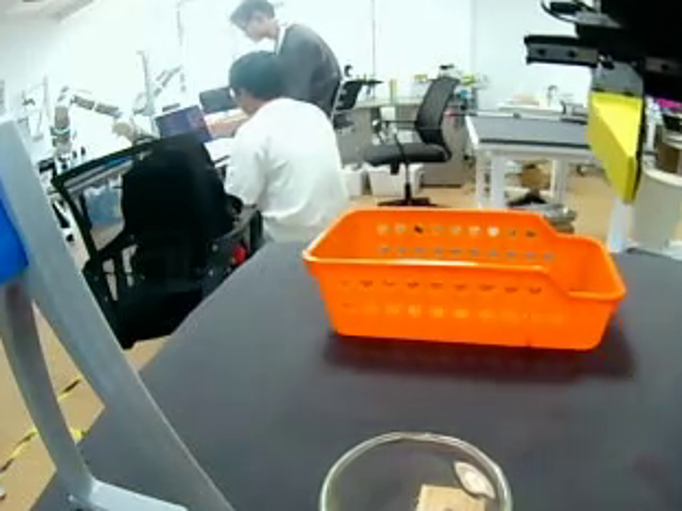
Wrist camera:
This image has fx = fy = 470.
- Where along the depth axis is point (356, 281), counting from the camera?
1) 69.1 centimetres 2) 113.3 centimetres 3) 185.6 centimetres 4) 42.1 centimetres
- 4
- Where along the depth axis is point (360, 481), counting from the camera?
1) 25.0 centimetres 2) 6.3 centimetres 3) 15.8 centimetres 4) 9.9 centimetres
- 4
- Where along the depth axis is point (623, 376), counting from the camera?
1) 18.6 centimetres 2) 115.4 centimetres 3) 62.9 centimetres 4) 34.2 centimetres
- 4
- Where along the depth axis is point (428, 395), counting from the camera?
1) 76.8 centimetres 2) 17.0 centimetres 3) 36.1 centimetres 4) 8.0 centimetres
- 3
